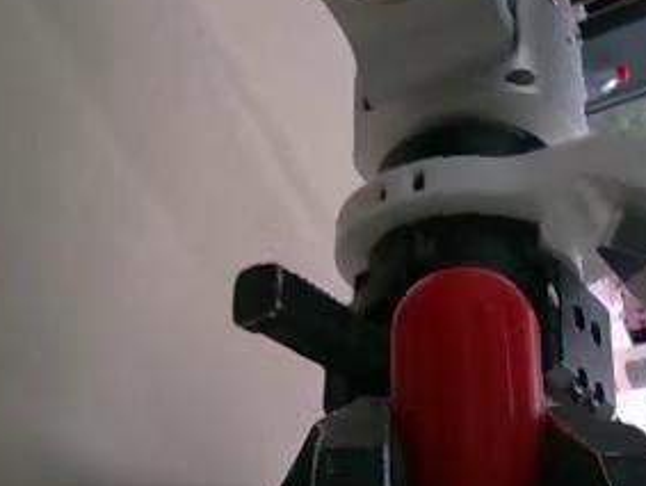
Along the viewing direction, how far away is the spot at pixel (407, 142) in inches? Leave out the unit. 9.2
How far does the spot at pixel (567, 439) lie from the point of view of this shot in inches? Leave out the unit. 3.2
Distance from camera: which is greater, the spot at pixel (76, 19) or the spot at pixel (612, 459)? spot at pixel (76, 19)
